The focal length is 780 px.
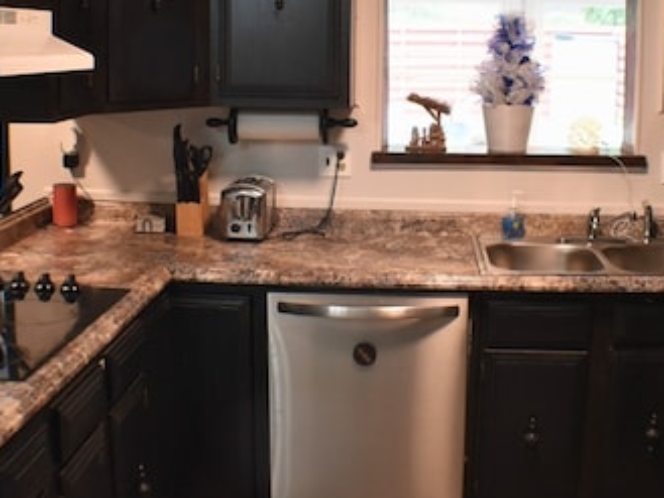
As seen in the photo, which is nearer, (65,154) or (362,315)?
(362,315)

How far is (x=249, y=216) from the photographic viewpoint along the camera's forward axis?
105 inches

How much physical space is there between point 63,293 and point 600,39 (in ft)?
9.36

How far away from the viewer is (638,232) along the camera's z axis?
2.75m

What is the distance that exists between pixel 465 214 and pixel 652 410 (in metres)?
0.92

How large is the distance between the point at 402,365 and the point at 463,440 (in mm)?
309

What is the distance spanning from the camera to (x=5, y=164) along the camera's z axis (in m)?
2.75

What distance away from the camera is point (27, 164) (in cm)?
291

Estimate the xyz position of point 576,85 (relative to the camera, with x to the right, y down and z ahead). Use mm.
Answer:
(1173, -784, 3635)

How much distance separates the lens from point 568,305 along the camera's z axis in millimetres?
2310

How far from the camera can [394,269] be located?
7.77 feet

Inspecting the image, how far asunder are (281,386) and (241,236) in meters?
0.55

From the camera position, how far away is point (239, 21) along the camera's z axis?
254cm

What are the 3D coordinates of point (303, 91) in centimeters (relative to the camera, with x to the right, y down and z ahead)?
(-9, -53, 257)

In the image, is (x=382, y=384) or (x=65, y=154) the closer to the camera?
(x=382, y=384)

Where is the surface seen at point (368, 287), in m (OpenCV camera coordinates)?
(0.11, 0.11, 2.32)

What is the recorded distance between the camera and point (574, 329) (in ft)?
7.64

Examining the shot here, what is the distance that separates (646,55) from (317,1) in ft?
4.03

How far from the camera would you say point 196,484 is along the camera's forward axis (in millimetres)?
2532

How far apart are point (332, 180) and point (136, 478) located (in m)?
1.23
